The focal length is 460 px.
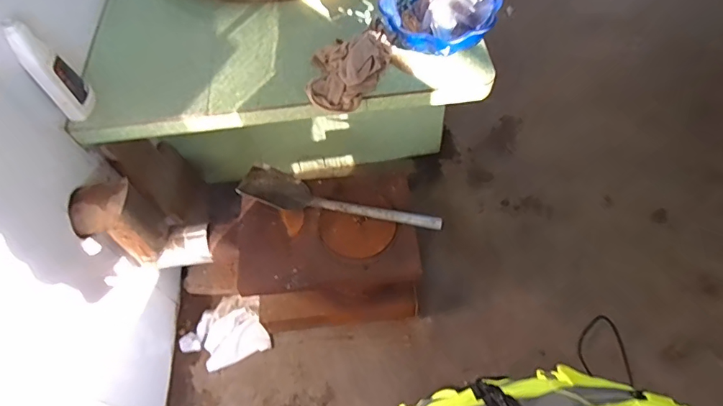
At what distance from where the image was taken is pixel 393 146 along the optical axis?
1731 millimetres

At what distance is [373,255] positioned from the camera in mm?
1120

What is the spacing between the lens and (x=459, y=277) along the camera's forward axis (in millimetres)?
1516

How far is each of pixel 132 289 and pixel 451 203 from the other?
1.001 meters

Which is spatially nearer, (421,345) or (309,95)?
(309,95)

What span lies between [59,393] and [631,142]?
76.90 inches

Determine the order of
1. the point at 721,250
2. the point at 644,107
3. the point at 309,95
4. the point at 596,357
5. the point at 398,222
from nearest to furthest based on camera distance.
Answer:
the point at 309,95 → the point at 398,222 → the point at 596,357 → the point at 721,250 → the point at 644,107

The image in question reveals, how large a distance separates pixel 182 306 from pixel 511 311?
3.261ft

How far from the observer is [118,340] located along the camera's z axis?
121.1 centimetres

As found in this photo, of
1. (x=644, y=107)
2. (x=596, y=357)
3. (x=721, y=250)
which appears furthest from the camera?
(x=644, y=107)

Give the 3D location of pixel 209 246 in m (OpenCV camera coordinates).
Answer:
(-0.361, 0.101, 1.133)

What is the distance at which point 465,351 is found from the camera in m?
1.354

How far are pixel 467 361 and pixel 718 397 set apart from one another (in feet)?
2.224

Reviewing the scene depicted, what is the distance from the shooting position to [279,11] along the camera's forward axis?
1121 mm

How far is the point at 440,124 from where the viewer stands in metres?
1.664

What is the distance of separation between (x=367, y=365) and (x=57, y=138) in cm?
93.1

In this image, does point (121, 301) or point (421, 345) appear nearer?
point (121, 301)

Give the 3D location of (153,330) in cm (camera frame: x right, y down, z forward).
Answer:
(-56.2, 34.5, 130.3)

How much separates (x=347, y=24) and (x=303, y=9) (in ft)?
0.427

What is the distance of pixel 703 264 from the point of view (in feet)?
4.805

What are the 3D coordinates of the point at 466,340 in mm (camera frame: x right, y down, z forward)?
(309, 401, 1366)

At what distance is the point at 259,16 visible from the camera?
110.6 centimetres
